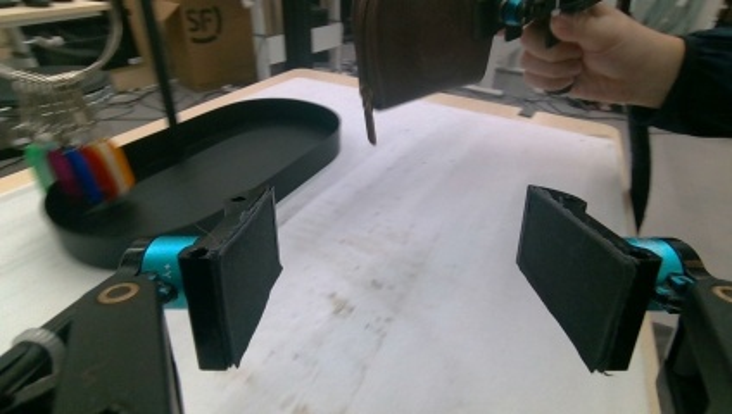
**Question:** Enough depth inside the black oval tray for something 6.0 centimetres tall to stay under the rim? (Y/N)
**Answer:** N.

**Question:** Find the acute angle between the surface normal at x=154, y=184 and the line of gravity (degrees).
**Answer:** 2 deg.

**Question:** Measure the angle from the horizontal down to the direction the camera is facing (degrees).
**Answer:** 35 deg.

